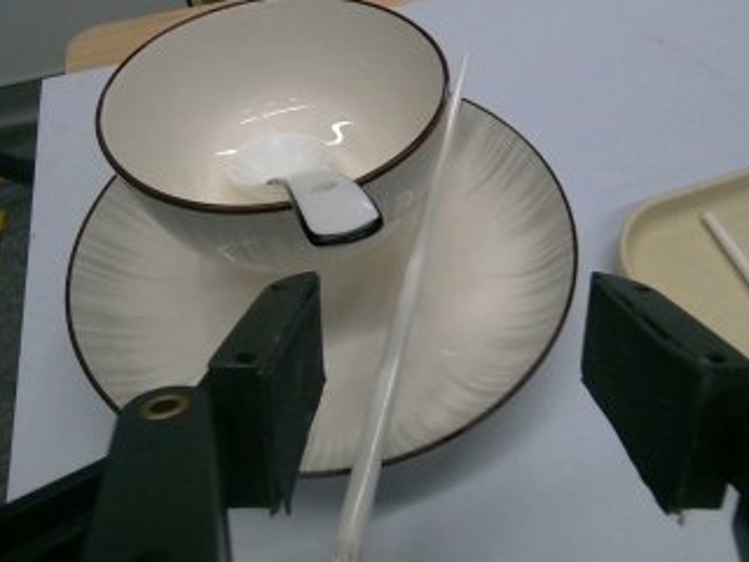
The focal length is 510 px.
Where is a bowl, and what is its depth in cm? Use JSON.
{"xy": [256, 104], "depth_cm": 20.7}
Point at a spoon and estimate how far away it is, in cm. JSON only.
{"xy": [307, 193], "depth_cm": 12.3}
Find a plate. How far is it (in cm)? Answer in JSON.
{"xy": [502, 244], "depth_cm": 20.6}
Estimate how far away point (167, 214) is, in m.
0.146
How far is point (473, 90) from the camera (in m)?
0.278
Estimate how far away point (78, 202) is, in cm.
24.1
